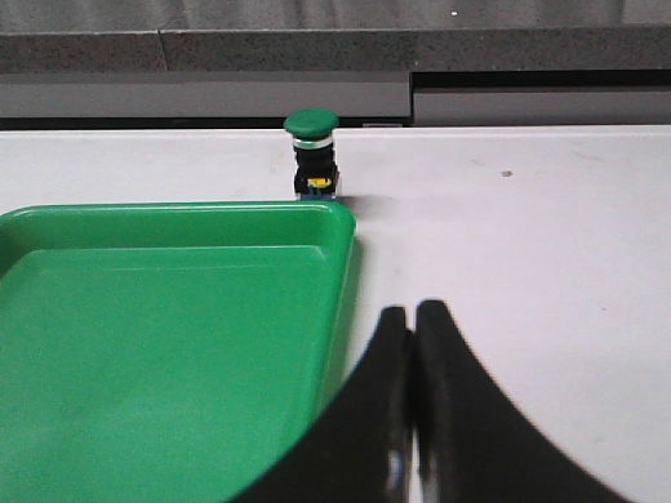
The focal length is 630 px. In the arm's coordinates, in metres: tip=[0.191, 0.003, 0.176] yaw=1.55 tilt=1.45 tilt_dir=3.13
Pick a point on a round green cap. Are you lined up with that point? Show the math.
Round green cap: at (314, 123)
Where the gripper would land if it went straight down: below the image
Error right in the image: about -0.075 m
Error up in the image: about 0.320 m
Image right, in the arm's axes = (cos(yaw), sin(yaw)) = (cos(1.55), sin(1.55)) = (0.021, 1.000)
Image up, in the arm's axes = (-sin(yaw), cos(yaw)) = (-1.000, 0.021)
Move = error right * image right + error up * image up = -0.075 * (0.021, 1.000) + 0.320 * (-1.000, 0.021) = (-0.322, -0.068) m
New position = tip + move = (0.191, 0.003) + (-0.322, -0.068) = (-0.131, -0.065) m
Length of the move = sqrt((-0.322)^2 + (-0.068)^2) = 0.329 m
Lined up (within 0.02 m)? 0.329 >= 0.02, so no
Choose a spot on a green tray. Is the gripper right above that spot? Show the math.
Green tray: at (170, 332)
Where the gripper would land if it went straight down: below the image
Error right in the image: about -0.150 m
Error up in the image: about 0.199 m
Image right, in the arm's axes = (cos(yaw), sin(yaw)) = (cos(1.55), sin(1.55)) = (0.021, 1.000)
Image up, in the arm's axes = (-sin(yaw), cos(yaw)) = (-1.000, 0.021)
Move = error right * image right + error up * image up = -0.150 * (0.021, 1.000) + 0.199 * (-1.000, 0.021) = (-0.202, -0.146) m
New position = tip + move = (0.191, 0.003) + (-0.202, -0.146) = (-0.011, -0.143) m
Length of the move = sqrt((-0.202)^2 + (-0.146)^2) = 0.249 m
Lined up (within 0.02 m)? 0.249 >= 0.02, so no
